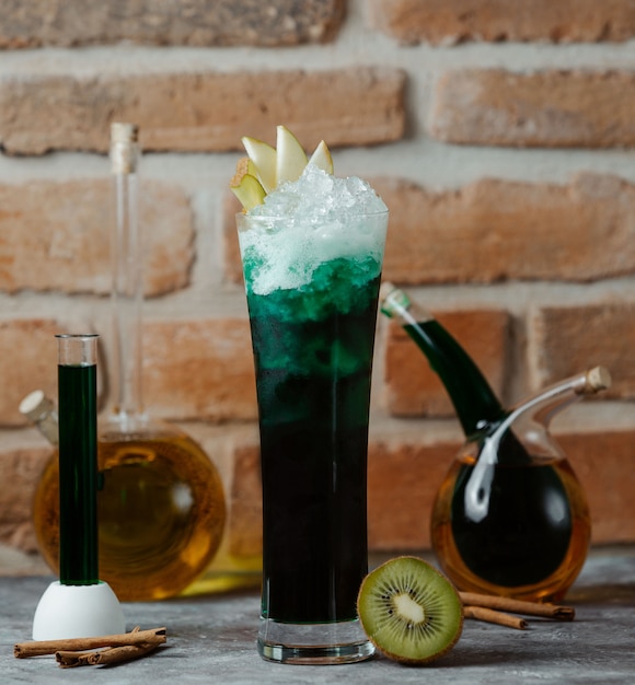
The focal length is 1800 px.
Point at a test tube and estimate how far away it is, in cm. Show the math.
Position in the image: (78, 459)
Opposite edges: (76, 336), (78, 583)
Apparent span = sqrt((78 - 76)**2 + (583 - 336)**2) = 247 px
Real span ~ 12.3 cm
Distance = focal length * real span / apparent span = 1800 * 12.3 / 247 = 89.6 cm
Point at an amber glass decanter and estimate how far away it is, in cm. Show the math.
Position in the image: (138, 445)
Opposite edges: (112, 127), (148, 596)
Apparent span = sqrt((148 - 112)**2 + (596 - 127)**2) = 470 px
Real span ~ 26.0 cm
Distance = focal length * real span / apparent span = 1800 * 26.0 / 470 = 99.6 cm
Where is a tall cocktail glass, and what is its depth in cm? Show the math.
Position in the image: (312, 424)
Opposite edges: (312, 217), (315, 663)
Apparent span = sqrt((315 - 312)**2 + (663 - 217)**2) = 446 px
Real span ~ 21.5 cm
Distance = focal length * real span / apparent span = 1800 * 21.5 / 446 = 86.8 cm
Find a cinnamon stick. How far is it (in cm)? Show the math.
Position in the image: (90, 642)
Opposite edges: (13, 651), (165, 635)
Apparent span = sqrt((165 - 13)**2 + (651 - 635)**2) = 153 px
Real span ~ 7.4 cm
Distance = focal length * real span / apparent span = 1800 * 7.4 / 153 = 87.1 cm
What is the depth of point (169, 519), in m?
0.983
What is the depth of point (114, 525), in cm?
97.3
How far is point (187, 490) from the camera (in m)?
0.992
